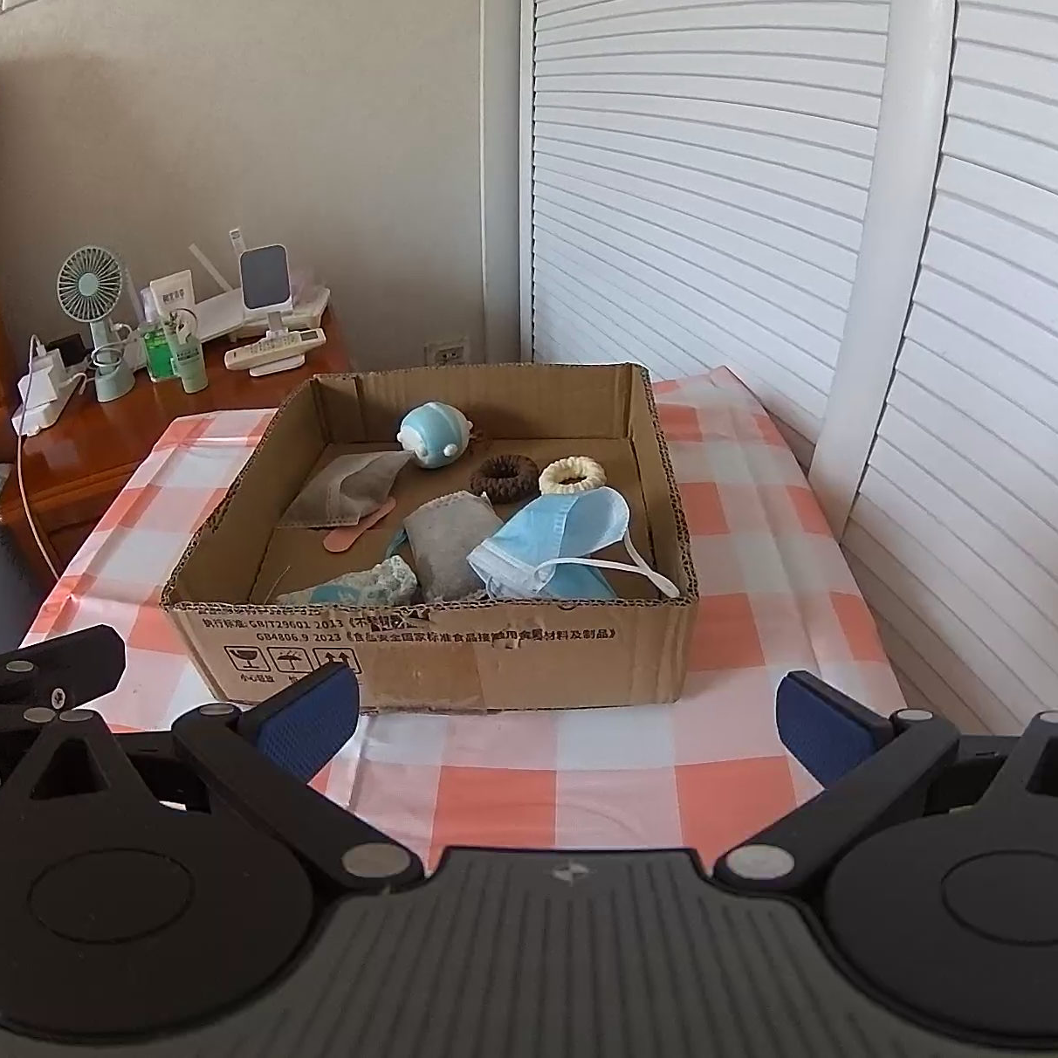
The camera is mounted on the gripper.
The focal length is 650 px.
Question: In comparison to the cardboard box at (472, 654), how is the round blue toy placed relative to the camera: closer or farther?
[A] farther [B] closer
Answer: [A]

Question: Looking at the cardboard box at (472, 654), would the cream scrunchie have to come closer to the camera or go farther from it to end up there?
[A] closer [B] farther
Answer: [A]

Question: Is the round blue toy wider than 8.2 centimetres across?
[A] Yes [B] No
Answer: [B]

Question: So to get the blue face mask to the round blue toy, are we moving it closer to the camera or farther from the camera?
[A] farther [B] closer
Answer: [A]

